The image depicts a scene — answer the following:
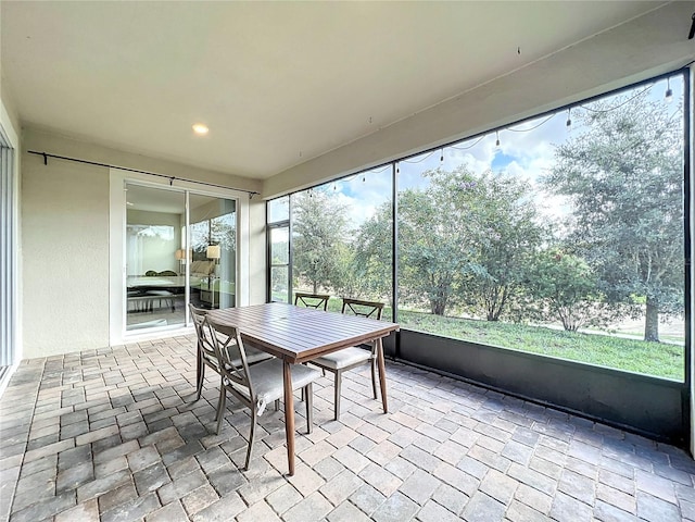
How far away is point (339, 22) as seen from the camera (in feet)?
6.33

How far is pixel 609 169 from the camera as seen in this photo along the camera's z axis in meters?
2.26

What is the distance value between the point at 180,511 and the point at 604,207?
3437 millimetres

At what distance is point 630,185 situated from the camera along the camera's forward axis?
7.11 ft

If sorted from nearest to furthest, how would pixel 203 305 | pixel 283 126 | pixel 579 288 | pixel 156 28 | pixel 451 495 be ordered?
pixel 451 495 < pixel 156 28 < pixel 579 288 < pixel 283 126 < pixel 203 305

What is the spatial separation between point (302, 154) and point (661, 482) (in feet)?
15.6

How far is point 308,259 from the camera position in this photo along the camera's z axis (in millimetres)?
5133

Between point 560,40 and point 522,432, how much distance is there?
2.91m

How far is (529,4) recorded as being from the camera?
6.01 ft

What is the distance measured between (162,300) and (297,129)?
368 cm

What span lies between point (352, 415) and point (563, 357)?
1859mm

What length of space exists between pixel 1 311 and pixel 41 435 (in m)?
1.99

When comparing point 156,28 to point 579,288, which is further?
point 579,288

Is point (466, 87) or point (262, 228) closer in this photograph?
point (466, 87)

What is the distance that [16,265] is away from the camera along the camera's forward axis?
3250mm

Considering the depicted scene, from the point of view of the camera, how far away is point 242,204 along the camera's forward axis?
562 centimetres

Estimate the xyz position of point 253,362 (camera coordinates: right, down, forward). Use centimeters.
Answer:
(-78, 85, 238)

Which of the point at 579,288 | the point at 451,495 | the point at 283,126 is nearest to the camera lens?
the point at 451,495

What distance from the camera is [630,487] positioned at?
1.58 meters

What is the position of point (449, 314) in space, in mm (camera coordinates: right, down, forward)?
(1160, 614, 3266)

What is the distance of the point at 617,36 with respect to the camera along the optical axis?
2021 millimetres

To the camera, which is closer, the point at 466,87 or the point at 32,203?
the point at 466,87

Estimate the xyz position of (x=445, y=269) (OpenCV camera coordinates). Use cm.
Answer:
(113, 9, 330)
